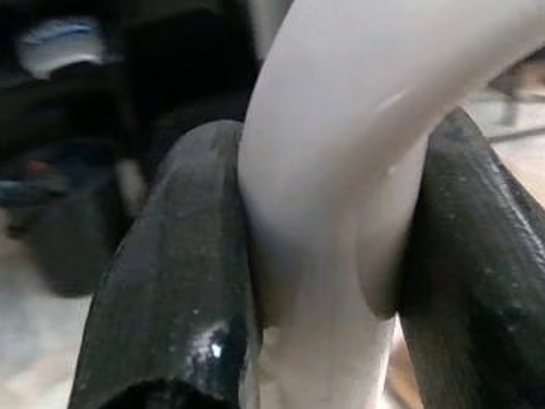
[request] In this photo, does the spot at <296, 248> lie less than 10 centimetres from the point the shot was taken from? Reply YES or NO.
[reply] YES
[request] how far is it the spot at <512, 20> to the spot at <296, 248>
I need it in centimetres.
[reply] Approximately 5 centimetres.
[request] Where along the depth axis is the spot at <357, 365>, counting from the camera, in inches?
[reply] Close to 4 inches.
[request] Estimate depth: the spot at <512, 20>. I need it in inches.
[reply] That's 3 inches.
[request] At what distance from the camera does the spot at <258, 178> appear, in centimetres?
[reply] Looks like 7 centimetres.
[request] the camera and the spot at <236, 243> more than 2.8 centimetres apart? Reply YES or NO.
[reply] YES
